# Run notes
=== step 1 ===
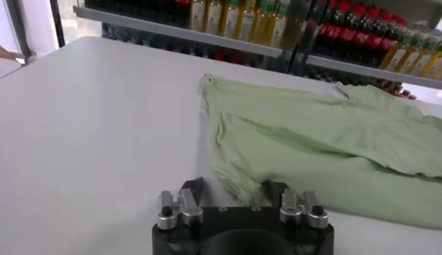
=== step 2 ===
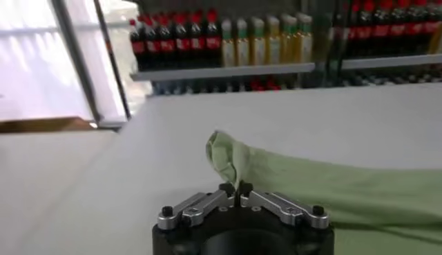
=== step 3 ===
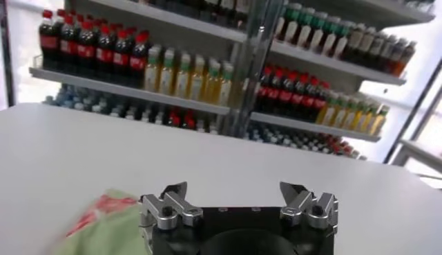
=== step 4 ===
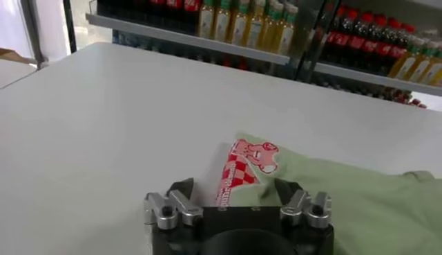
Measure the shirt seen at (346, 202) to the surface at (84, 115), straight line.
I get 13.2 inches.
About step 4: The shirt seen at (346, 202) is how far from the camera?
Its depth is about 10.1 inches.
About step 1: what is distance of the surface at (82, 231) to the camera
The depth is 7.0 inches.
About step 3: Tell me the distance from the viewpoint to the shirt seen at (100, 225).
10.7 inches, roughly.
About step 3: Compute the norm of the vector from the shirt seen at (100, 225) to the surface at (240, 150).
My estimate is 14.8 inches.
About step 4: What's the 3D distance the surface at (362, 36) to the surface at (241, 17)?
~22.0 inches
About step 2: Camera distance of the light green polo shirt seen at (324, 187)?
About 11.4 inches from the camera.
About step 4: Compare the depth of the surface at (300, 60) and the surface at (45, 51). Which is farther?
The surface at (45, 51) lies farther out.
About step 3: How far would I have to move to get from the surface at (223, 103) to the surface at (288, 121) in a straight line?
Roughly 14.9 inches.
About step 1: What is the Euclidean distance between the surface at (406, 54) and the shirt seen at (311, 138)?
It comes to 45.7 inches.
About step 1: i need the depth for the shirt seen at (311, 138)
13.0 inches, roughly.
